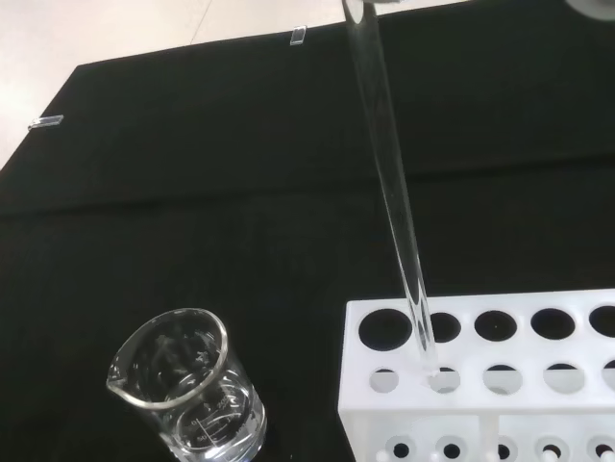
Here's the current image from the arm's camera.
Operator: Okay, the surface at x=573, y=211 versus the surface at x=184, y=125: which one's closer to the camera?
Robot: The surface at x=573, y=211
Operator: The surface at x=325, y=364 and the surface at x=467, y=193: how much farther off is the second one?
Robot: 9.1 centimeters
Operator: Quick one: depth of the surface at x=192, y=422?
Robot: 33.7 centimeters
Operator: For this image, is the surface at x=434, y=374 less than 72 centimeters away from the camera?
Robot: Yes
Operator: From where this photo was taken, how far away is the surface at x=127, y=333?
Robot: 49.2 centimeters
